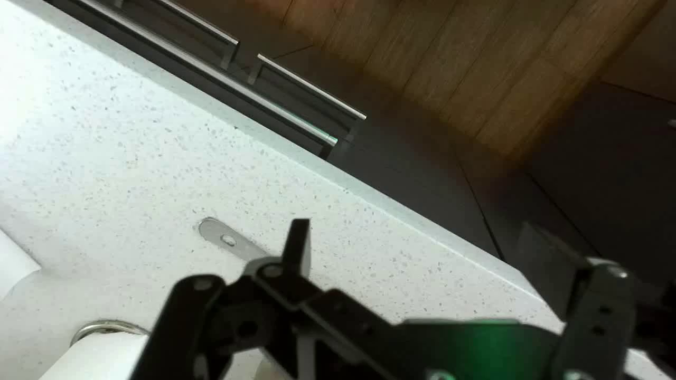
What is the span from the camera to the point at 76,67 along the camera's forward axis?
0.318 meters

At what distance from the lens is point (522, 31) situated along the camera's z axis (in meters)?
1.093

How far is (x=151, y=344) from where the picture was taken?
0.282 feet

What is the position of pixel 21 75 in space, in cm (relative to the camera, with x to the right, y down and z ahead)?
(-26.8, -9.8, 32.6)

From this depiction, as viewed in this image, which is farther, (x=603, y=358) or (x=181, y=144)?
(x=181, y=144)

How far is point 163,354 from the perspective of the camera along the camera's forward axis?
8.3 centimetres

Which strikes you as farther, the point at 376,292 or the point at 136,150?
the point at 376,292

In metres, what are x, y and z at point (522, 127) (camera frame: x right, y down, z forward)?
(0.559, -0.196, 1.189)

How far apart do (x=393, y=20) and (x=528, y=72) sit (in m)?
0.422

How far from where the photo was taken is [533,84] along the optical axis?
1.140 m

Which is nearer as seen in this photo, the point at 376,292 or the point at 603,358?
the point at 603,358

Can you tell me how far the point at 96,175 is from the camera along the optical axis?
0.362 metres

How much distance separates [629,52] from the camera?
100.5cm

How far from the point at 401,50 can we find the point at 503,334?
45.96 inches

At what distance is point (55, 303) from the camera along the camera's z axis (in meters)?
0.445

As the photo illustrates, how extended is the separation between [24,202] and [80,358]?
0.168m

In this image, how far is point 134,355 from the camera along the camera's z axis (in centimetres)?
41.5

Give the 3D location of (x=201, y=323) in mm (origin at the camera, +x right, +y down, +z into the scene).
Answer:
(-33, 31, 92)

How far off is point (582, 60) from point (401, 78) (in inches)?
19.88

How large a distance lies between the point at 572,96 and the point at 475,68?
28.8 centimetres

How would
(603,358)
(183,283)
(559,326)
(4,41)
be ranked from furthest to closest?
(559,326) → (4,41) → (183,283) → (603,358)

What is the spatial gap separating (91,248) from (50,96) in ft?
0.518

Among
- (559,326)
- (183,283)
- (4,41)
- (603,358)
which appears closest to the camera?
(603,358)
